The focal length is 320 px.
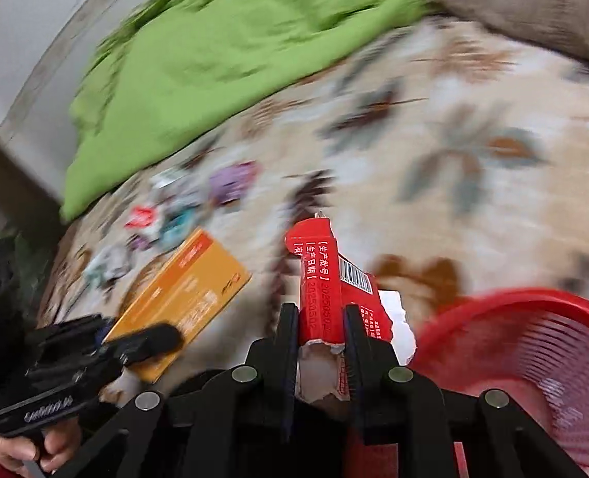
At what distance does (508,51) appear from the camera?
32.0 cm

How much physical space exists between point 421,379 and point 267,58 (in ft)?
2.307

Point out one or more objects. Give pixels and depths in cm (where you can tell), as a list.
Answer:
- leaf-patterned blanket (477, 143): 27.0 cm
- red snack packet (330, 287): 12.5 cm
- red slatted basket (554, 369)

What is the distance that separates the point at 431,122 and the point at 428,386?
0.322 meters

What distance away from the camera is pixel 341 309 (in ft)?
0.384

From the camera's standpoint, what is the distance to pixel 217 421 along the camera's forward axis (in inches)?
2.51

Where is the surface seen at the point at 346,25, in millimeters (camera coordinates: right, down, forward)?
(101, -438, 538)

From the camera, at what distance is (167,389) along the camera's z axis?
31.1cm

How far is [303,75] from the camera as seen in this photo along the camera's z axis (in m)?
0.578

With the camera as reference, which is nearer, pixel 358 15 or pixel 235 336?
pixel 235 336

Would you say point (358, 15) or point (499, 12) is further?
point (358, 15)

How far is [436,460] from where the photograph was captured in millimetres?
48

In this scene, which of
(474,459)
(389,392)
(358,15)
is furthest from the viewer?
(358,15)

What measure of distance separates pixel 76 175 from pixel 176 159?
0.419 metres

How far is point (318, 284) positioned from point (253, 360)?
0.149ft

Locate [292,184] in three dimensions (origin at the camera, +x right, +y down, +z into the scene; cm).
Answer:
(-0.3, -6.7, 38.7)

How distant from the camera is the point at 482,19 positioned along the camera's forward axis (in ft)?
1.202

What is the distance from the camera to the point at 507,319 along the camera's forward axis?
0.593ft
